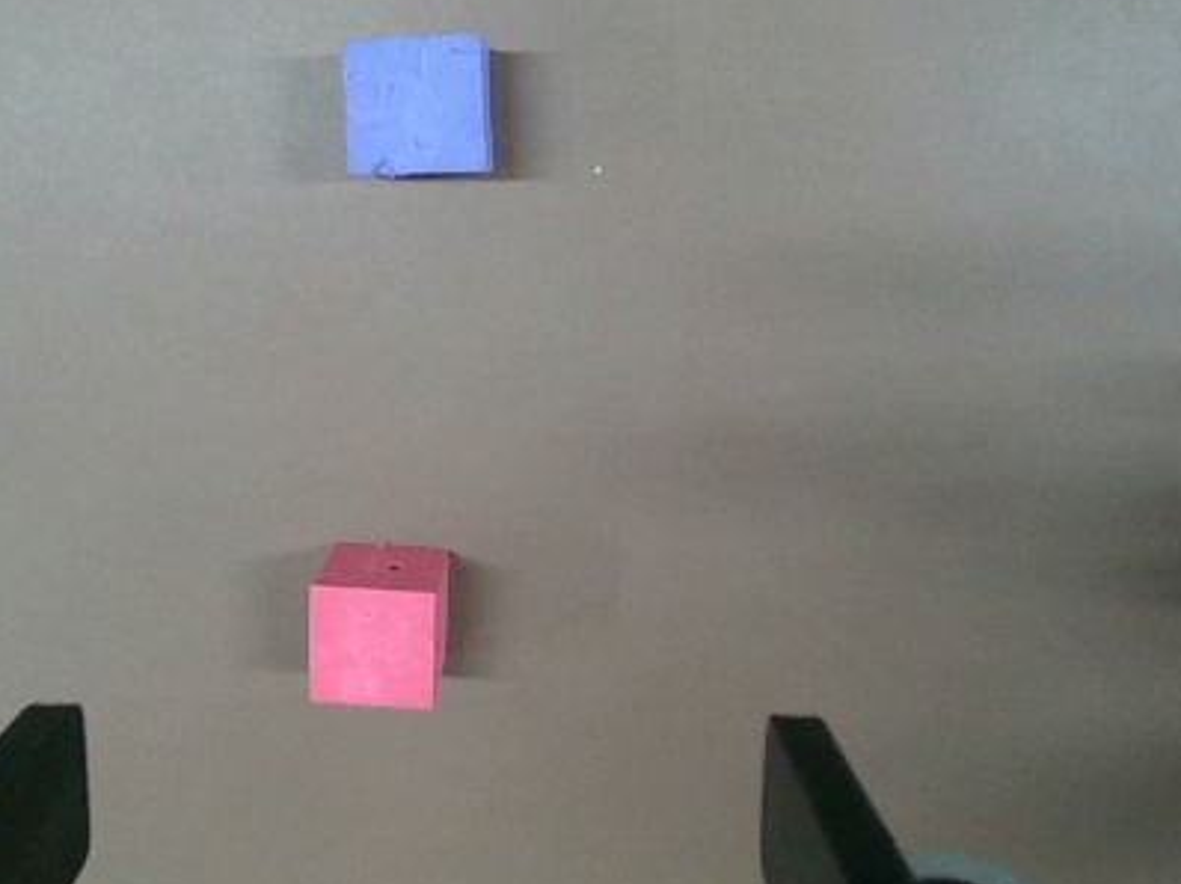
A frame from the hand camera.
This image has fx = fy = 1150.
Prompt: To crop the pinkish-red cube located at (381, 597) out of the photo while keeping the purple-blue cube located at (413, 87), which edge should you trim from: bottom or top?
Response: Bottom.

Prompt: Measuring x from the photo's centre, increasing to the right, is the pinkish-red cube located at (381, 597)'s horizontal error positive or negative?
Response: Negative.

